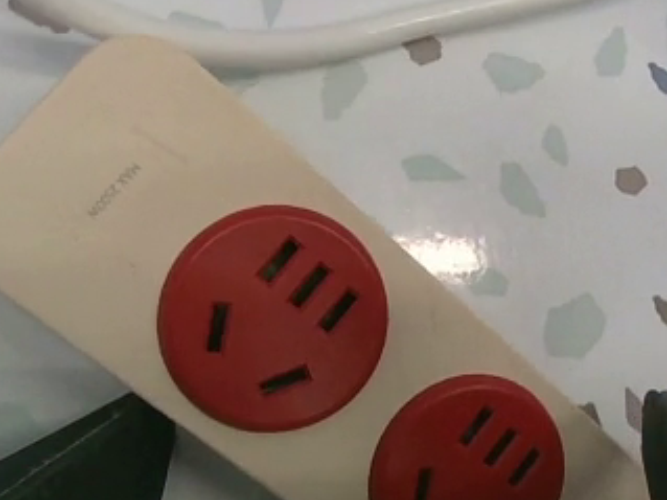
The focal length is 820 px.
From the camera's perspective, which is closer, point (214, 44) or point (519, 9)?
point (214, 44)

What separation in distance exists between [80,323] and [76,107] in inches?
1.23

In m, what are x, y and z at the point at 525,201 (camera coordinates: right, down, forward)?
(0.046, -0.012, 0.192)

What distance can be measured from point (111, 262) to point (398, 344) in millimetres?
46

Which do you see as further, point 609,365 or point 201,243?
point 609,365

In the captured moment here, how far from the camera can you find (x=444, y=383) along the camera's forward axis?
0.14 metres

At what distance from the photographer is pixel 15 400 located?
0.492 ft

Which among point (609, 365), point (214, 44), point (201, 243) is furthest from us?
point (609, 365)

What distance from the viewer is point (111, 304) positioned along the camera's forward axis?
124 millimetres

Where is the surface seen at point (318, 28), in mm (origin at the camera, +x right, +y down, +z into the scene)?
(-3, -47, 178)

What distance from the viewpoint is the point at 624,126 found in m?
0.20

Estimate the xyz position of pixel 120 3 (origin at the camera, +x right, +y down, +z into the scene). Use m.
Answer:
(-0.040, -0.047, 0.164)

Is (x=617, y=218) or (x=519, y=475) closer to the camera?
(x=519, y=475)

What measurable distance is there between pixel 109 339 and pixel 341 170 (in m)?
0.07

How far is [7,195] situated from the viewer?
12.2 centimetres

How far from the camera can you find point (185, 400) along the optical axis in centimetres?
12.7

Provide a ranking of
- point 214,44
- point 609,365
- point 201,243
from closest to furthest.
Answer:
point 201,243 → point 214,44 → point 609,365

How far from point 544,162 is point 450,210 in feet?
0.10

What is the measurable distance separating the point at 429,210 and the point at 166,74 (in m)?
0.07

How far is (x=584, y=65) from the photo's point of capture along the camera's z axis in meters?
0.20

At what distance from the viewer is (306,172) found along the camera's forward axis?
0.432 feet

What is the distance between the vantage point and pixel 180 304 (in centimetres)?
12.4

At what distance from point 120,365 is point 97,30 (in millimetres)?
70
